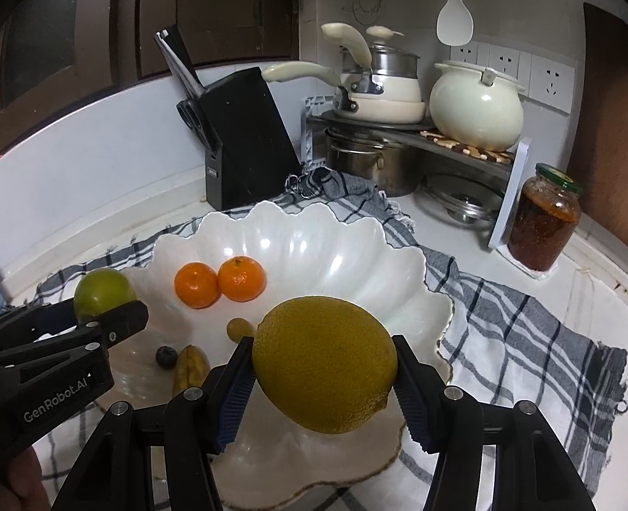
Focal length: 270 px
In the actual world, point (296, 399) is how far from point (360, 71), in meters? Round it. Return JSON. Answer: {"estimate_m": 0.47}
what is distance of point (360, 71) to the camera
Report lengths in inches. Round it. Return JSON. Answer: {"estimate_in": 15}
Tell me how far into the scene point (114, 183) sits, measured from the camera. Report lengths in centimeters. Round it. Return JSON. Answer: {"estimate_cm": 37}
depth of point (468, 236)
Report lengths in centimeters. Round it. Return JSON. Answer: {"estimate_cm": 38}
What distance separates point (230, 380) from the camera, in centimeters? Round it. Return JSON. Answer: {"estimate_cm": 8}
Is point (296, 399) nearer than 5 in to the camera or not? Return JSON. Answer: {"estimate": true}
